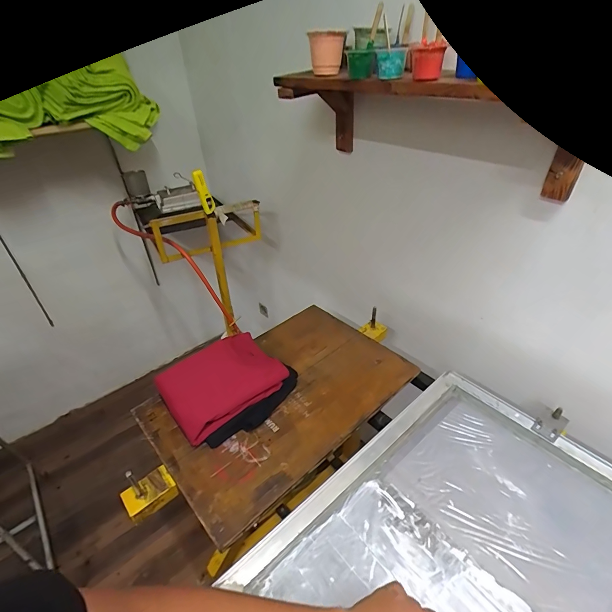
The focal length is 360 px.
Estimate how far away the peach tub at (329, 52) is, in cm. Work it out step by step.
Edge pixels: (326, 30), (326, 76)
Actual size ≈ 9.9 cm
Size in pixels = 76 - 30 = 46 px
Distance from the camera = focal length * actual size / size in pixels = 360 * 9.9 / 46 = 77.5 cm
